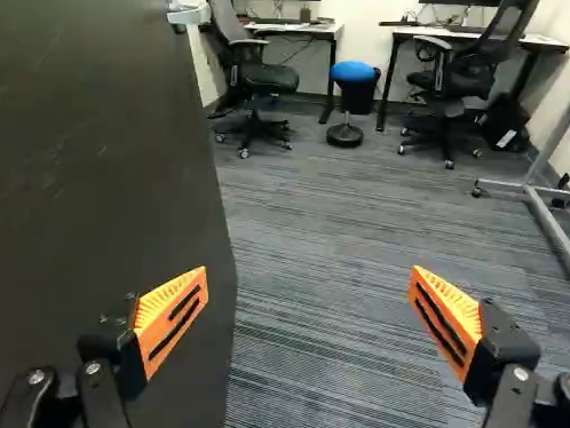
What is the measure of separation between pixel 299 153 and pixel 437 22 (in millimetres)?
1661

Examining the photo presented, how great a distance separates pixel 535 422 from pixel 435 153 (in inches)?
92.31

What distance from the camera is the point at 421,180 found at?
1.820 m

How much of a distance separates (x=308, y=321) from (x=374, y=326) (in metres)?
0.263

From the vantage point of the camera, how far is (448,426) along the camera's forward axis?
801 millimetres

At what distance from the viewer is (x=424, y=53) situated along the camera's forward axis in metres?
2.352

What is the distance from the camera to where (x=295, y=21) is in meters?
2.468

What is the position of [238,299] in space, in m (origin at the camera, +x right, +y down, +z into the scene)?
(-0.194, 0.359, 1.162)

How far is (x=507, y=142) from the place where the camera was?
205.3cm

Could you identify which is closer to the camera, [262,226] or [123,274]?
[123,274]

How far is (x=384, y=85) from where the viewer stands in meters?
2.659

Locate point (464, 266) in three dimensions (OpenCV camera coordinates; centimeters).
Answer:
(86.3, 24.9, 125.4)

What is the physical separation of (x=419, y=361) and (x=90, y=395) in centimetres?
111.8

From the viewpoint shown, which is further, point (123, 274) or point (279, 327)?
point (279, 327)

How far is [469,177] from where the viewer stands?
5.994ft

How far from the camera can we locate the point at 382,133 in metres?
2.386

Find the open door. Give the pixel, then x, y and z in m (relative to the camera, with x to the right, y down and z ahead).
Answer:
(62,153), at (-0.203, -0.055, 0.258)

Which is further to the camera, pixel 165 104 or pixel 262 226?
pixel 262 226
